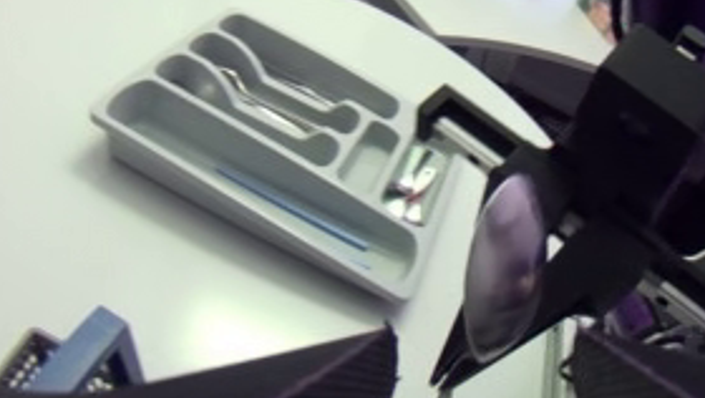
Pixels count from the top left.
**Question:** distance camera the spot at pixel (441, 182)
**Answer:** Its depth is about 64.8 centimeters.

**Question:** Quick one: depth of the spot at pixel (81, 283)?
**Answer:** Approximately 45.4 centimeters.

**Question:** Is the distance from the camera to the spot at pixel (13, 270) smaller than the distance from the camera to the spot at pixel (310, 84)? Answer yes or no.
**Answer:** yes

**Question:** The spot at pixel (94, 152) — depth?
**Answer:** I'd estimate 55.7 centimeters.

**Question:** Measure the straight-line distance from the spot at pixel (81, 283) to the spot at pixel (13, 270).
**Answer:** Best guess: 6.7 centimeters.

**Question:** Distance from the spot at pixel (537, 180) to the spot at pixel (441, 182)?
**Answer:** 43.9 centimeters

